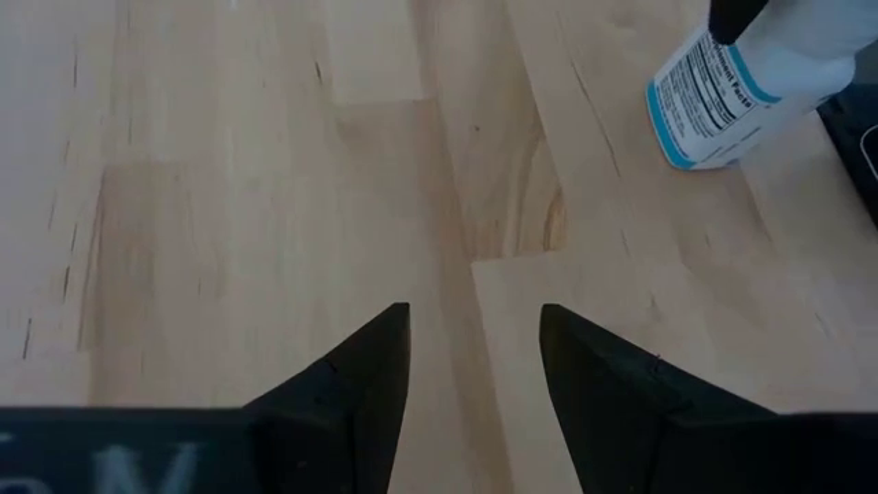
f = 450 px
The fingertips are 6.2 centimeters off the table.
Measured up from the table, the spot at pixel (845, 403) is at 0.0 centimeters.
